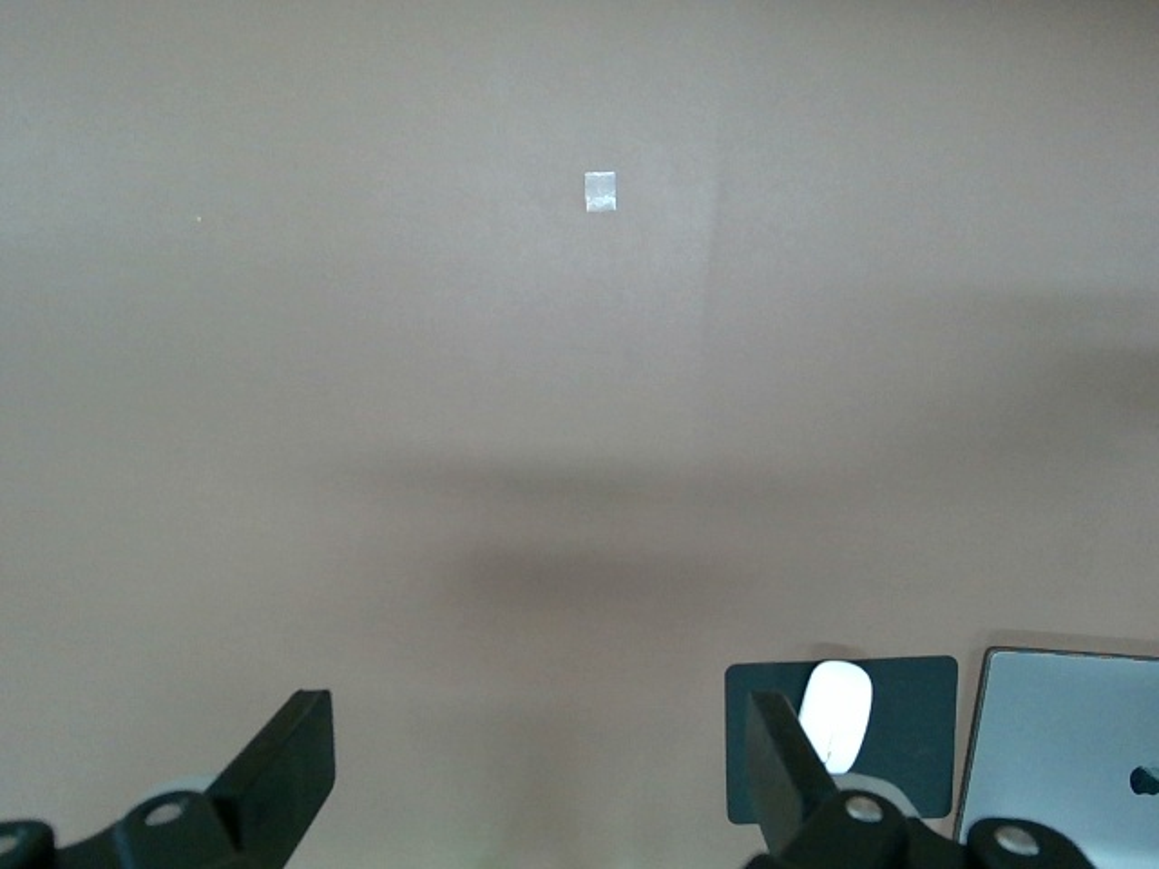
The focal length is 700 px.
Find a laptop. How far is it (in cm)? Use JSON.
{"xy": [1063, 743], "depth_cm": 62.2}
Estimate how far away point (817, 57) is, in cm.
52.9
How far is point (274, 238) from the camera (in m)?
0.570
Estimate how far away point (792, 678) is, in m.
0.623
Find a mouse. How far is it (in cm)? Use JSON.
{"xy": [839, 692], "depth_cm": 61.3}
